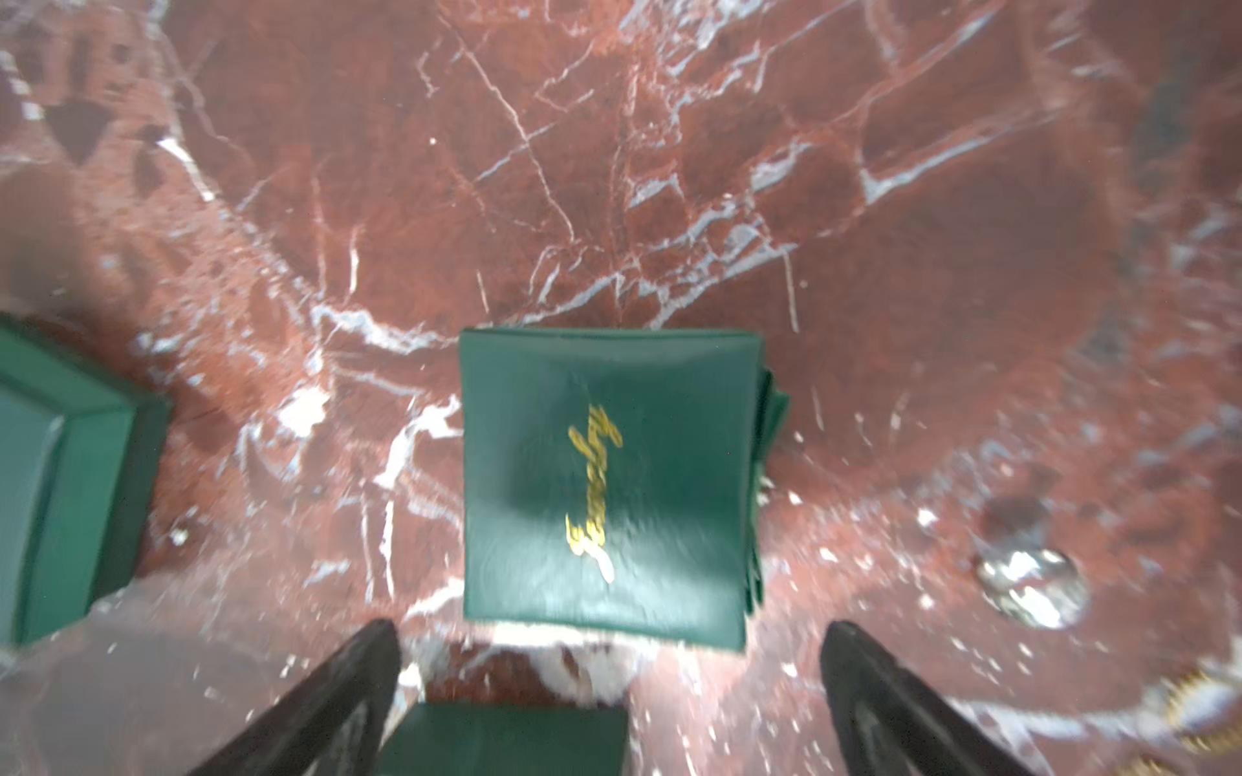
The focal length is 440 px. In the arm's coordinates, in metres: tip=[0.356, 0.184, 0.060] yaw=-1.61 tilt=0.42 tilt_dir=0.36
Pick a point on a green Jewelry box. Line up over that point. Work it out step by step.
Green Jewelry box: at (623, 427)
Where the gripper would land: (625, 571)
Offset right in the image ~ -0.002 m
Offset up in the image ~ 0.039 m
Image right, in the arm's axes = (cos(yaw), sin(yaw)) = (cos(-1.61), sin(-1.61)) = (-0.039, -0.999)
Image up, in the arm's axes = (-sin(yaw), cos(yaw)) = (0.999, -0.039)
Move = offset right * image right + offset up * image up = -0.002 * (-0.039, -0.999) + 0.039 * (0.999, -0.039) = (0.039, 0.000) m
New position = tip + move = (0.356, 0.184) + (0.039, 0.000) = (0.395, 0.184) m
Distance to move = sqrt(0.039**2 + 0.000**2) = 0.039 m
Lined up to begin with (within 0.02 m)? 0.039 >= 0.02, so no
